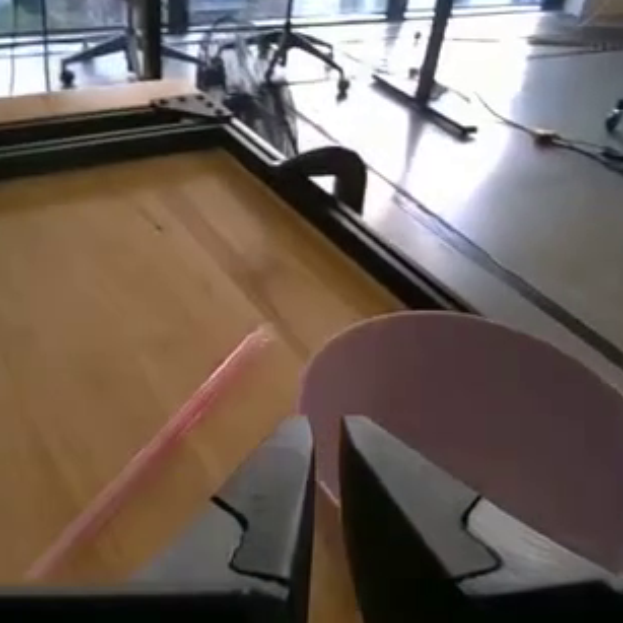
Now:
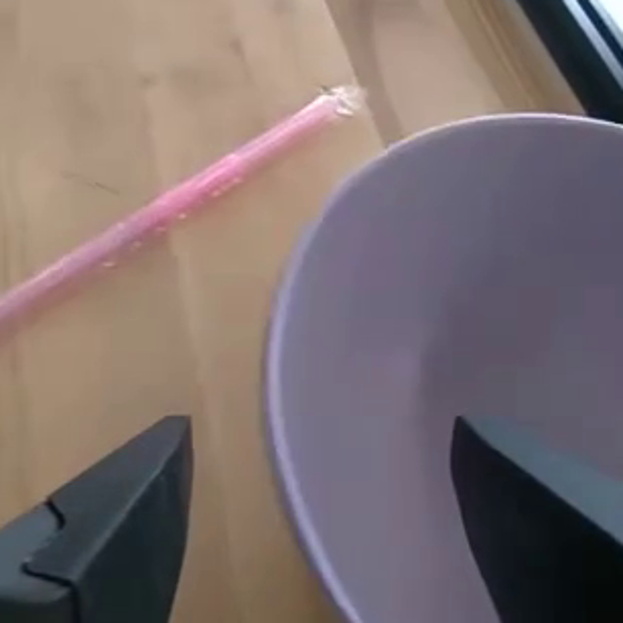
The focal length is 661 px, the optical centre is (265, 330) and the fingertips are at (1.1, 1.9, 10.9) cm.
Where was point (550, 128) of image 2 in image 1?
[401, 319]
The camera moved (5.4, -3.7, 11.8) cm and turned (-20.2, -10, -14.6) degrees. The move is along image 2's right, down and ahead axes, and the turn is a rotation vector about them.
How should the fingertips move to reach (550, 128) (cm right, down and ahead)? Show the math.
Match in image 1: (401, 319)
Lens distortion: small, but the point shifts too little to triangulate reliably
Depth ≈ 15.8 cm
Right of the camera = (x − centre x) × depth / focal length = (550 − 265) × 15.8 / 661 = 6.8 cm
Down from the camera = (y − centre y) × depth / focal length = (128 − 330) × 15.8 / 661 = -4.8 cm
Offset = (right, down, depth) − fingertips = (6.8, -4.8, 15.8) − (1.1, 1.9, 10.9) = (5.7, -6.7, 4.9) cm
Between the fingers? no
